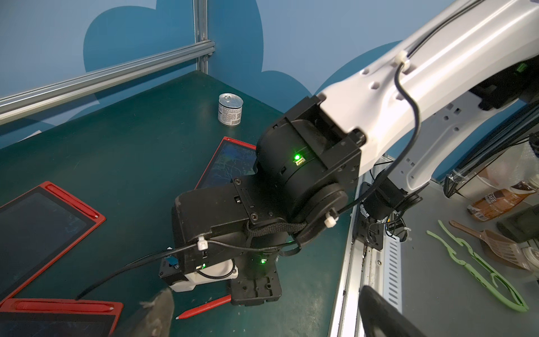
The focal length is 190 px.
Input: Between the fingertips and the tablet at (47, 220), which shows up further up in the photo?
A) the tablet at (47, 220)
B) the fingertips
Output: A
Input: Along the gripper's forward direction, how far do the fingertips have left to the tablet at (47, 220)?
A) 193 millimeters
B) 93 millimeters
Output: A
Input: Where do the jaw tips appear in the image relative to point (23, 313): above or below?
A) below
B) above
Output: B
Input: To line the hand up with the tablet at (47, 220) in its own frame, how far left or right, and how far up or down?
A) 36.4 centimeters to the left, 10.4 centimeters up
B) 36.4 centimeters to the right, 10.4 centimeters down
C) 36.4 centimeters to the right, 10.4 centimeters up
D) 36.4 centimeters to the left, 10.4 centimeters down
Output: D
